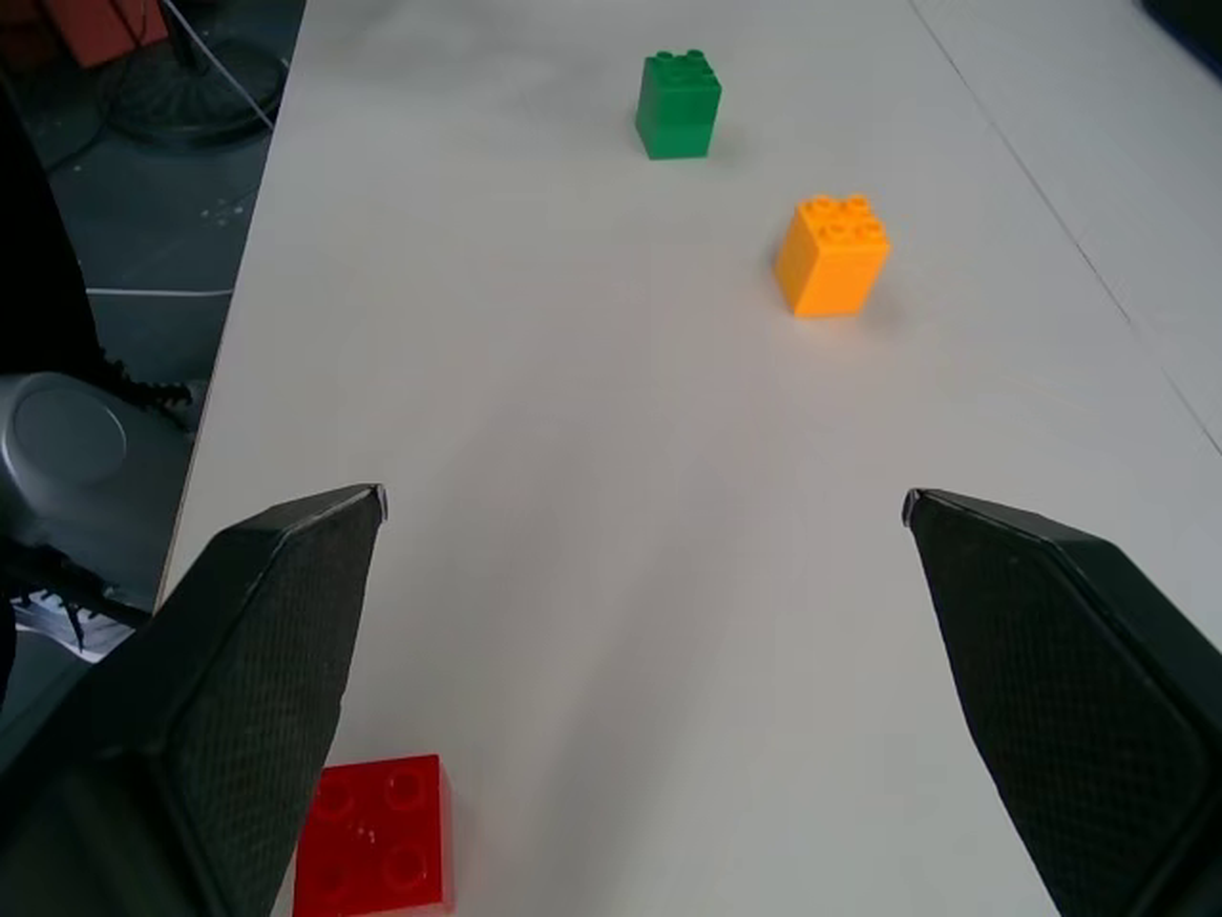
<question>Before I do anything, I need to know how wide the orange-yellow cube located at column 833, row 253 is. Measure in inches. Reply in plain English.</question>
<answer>Maybe 1.8in.</answer>
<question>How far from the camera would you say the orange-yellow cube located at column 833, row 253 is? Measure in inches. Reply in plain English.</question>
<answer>11.4in or so.</answer>
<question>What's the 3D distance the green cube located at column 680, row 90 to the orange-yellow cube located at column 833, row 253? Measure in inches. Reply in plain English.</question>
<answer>They're about 5.0in apart.</answer>
